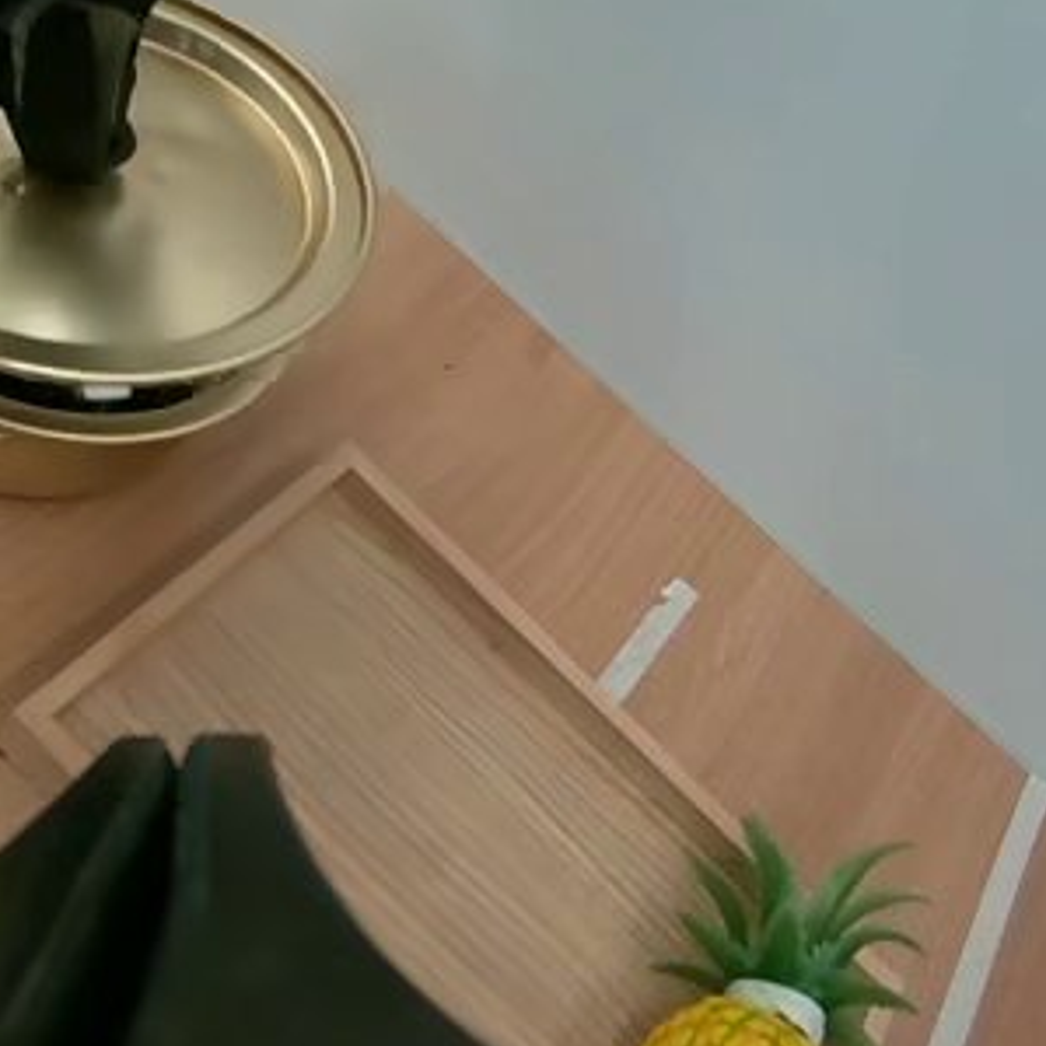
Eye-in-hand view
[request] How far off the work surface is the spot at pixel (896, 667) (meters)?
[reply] 0.000 m
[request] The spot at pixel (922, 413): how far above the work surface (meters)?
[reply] 0.091 m
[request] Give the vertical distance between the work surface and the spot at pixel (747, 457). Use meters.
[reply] 0.022 m
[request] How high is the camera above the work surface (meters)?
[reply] 0.382 m
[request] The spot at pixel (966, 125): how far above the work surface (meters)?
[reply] 0.184 m
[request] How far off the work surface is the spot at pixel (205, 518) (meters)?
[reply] 0.000 m
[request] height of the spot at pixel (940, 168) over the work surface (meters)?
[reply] 0.167 m
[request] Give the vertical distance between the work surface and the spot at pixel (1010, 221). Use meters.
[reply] 0.169 m
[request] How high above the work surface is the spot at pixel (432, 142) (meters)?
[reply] 0.032 m
